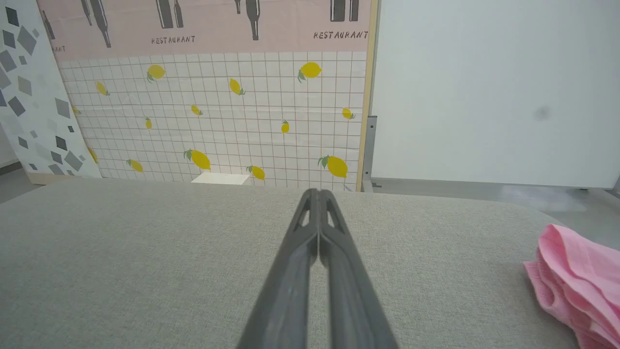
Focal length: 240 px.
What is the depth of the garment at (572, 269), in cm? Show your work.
Physical size ≈ 9.2 cm
Edges: (572, 230), (572, 329)
Size in the image = 329 − 230 = 99 px
Distance from the camera = focal length × physical size / size in the image = 240 × 9.2 / 99 = 22.3 cm
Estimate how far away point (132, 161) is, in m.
1.095
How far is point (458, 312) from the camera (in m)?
0.220
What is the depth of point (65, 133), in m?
1.078
